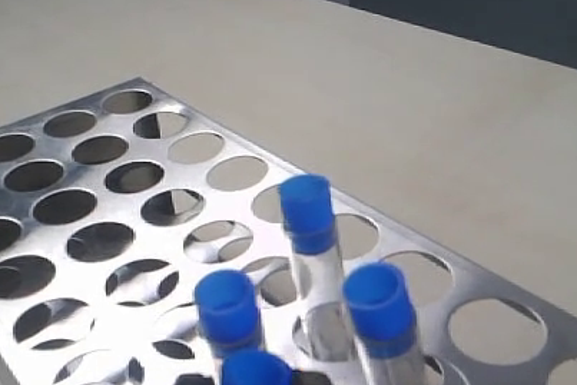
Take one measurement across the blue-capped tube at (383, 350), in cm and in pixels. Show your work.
Real span ≈ 1.2 cm
Edges: (359, 357), (420, 341)
Span in pixels = √((420 − 359)² + (357 − 341)²) = 63 px
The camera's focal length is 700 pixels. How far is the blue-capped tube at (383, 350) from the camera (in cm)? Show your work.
Distance from the camera = focal length × real span ÷ span in pixels = 700 × 1.2 ÷ 63 = 13.3 cm
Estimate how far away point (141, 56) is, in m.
0.556
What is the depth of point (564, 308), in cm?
28.7
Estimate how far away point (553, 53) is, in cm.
81.6
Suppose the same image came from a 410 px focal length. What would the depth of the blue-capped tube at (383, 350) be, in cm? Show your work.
Distance from the camera = focal length × real span ÷ span in pixels = 410 × 1.2 ÷ 63 = 7.8 cm
